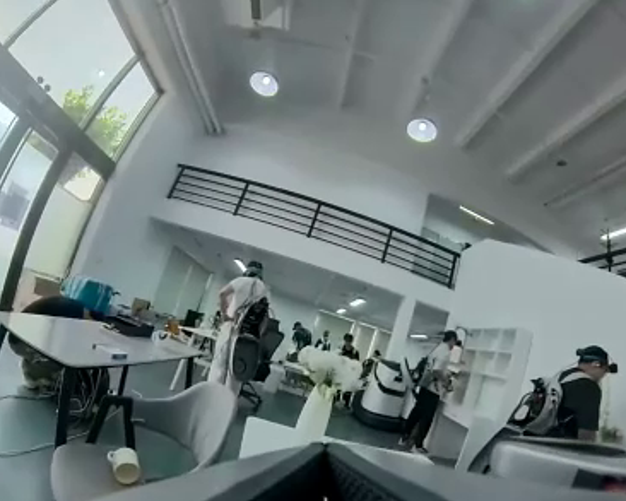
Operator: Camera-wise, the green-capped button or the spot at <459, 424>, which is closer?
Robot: not found
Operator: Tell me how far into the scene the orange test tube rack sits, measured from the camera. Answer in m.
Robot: can't see any orange test tube rack
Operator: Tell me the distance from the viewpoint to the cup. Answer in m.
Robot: 0.49
